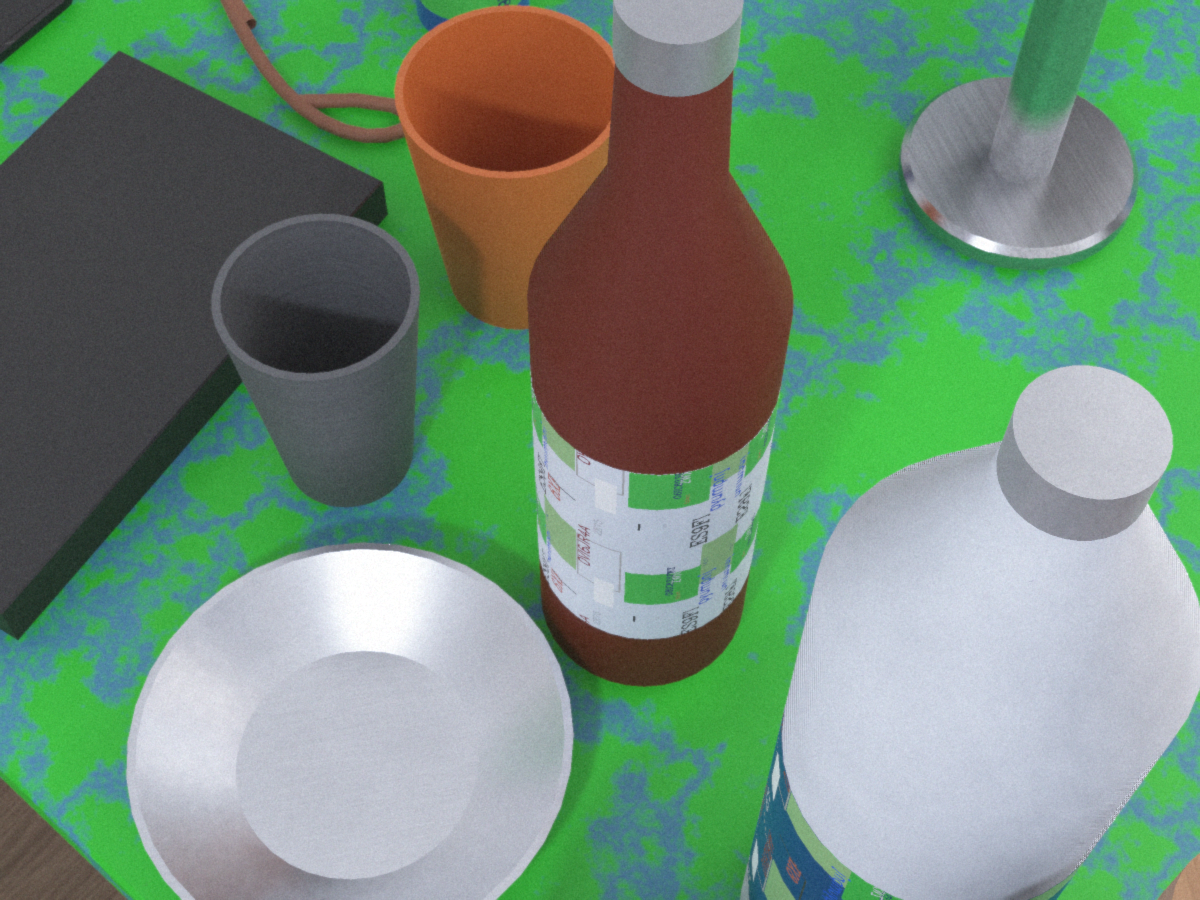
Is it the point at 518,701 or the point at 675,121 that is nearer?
the point at 675,121

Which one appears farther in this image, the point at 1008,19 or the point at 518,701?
the point at 1008,19

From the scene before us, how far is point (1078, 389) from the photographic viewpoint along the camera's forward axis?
34.1cm

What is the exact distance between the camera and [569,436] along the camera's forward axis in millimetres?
519

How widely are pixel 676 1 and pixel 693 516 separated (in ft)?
0.598

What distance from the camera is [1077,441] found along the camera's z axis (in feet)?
1.098

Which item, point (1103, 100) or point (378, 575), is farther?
point (1103, 100)

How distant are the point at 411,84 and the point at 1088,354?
0.960 ft

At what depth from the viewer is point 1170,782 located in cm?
62.8

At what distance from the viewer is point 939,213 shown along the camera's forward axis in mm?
744

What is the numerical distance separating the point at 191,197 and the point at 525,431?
0.172 m

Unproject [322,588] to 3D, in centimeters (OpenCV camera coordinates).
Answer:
(-10.1, 5.0, 64.6)

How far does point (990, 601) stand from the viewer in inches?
14.12

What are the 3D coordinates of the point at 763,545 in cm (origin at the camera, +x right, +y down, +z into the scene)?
(6.2, 3.6, 67.6)

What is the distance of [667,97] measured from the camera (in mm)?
417

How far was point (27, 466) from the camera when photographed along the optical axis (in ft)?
2.183

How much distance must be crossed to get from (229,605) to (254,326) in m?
0.101
